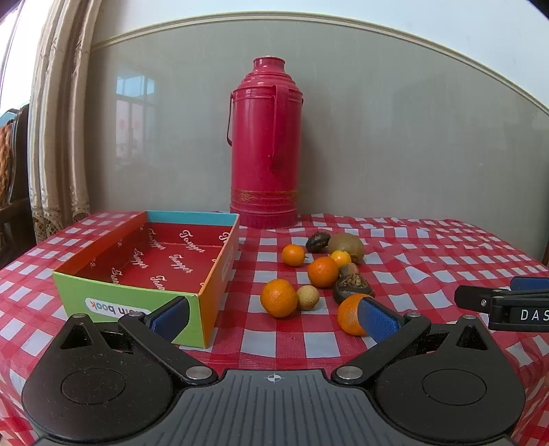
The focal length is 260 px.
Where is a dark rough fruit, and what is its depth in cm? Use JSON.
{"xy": [317, 242], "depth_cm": 40.2}
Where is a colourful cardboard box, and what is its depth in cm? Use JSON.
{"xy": [161, 256], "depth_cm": 36.4}
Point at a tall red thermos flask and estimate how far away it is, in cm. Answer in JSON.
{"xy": [266, 103], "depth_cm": 42.8}
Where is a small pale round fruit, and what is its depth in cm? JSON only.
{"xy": [307, 294], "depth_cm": 25.6}
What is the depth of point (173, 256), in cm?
37.0
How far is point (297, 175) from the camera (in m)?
0.527
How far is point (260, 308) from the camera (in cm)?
26.7
